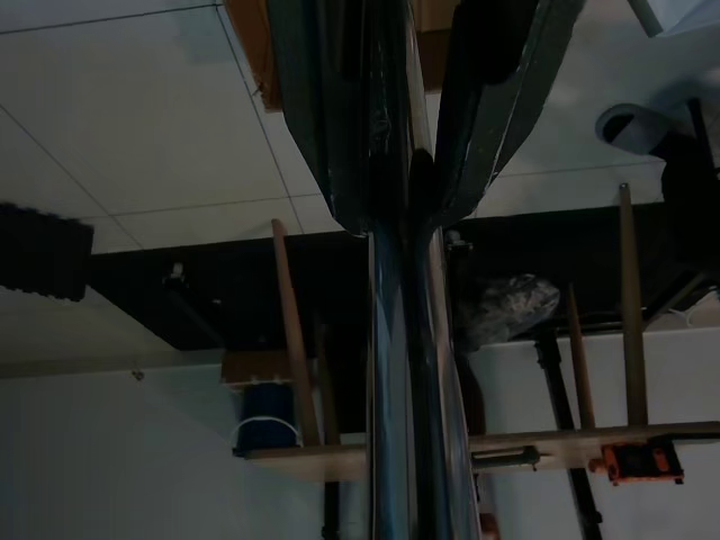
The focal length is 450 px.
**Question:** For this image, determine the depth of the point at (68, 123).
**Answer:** 0.996 m

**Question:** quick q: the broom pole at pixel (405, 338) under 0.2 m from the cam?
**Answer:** Yes

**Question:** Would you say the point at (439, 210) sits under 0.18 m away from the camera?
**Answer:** Yes

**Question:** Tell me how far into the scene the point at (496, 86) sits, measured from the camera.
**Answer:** 0.064 m

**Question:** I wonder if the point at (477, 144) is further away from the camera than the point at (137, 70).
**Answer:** No

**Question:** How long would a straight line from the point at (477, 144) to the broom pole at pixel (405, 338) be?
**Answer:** 0.038 m

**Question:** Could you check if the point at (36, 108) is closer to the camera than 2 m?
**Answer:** Yes

